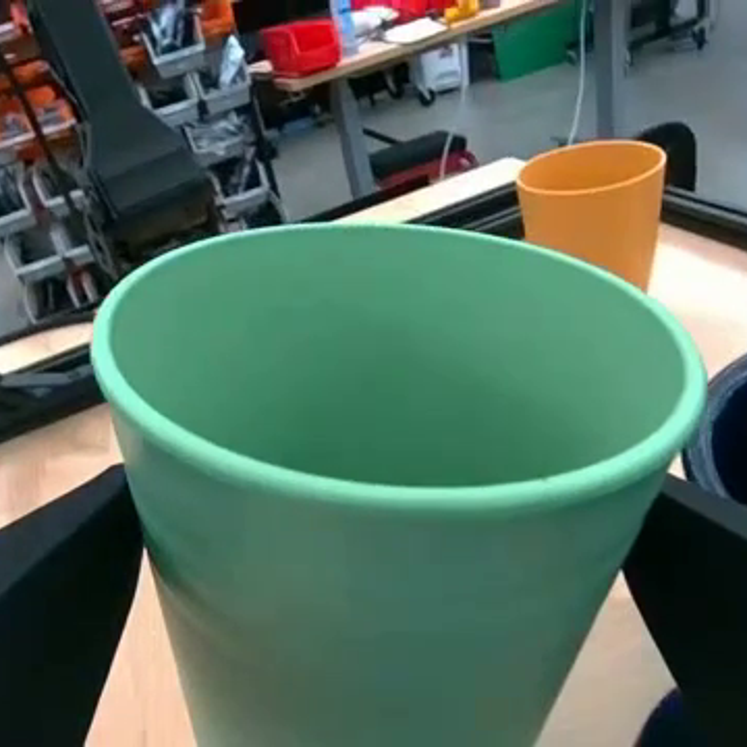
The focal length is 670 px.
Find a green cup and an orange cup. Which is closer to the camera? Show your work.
Green cup: at (407, 395), depth ≈ 14.6 cm
Orange cup: at (565, 175), depth ≈ 40.3 cm
Depths: 14.6 < 40.3
Answer: green cup
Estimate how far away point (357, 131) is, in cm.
239.8
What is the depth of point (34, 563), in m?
0.071
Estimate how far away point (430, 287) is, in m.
0.137
